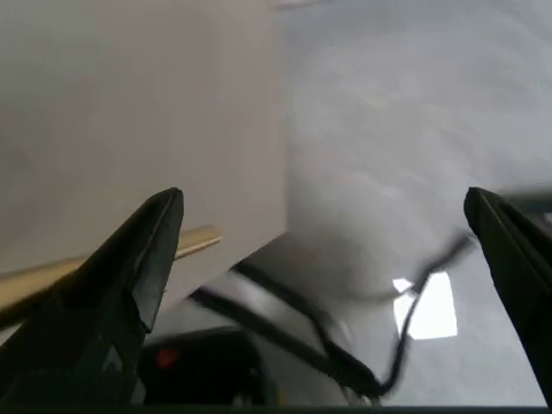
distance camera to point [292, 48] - 75.0 cm
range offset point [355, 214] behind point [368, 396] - 19.5 cm
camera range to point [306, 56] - 74.4 cm
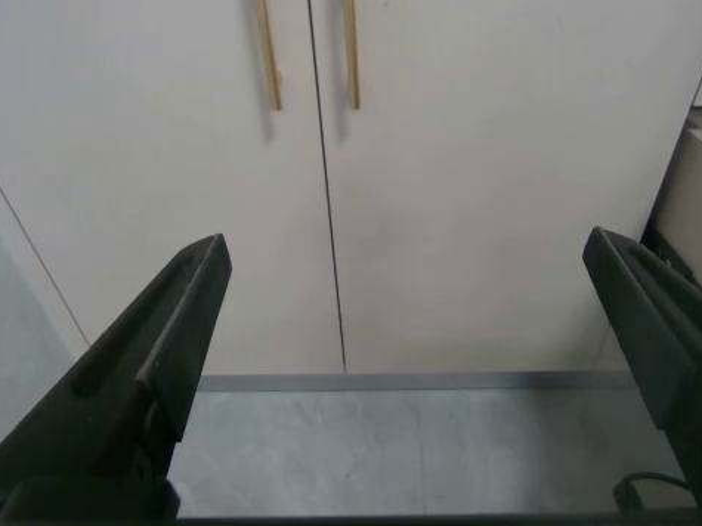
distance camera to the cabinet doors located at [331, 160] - 54.9 cm
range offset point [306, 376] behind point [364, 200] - 26.4 cm
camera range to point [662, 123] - 50.7 cm
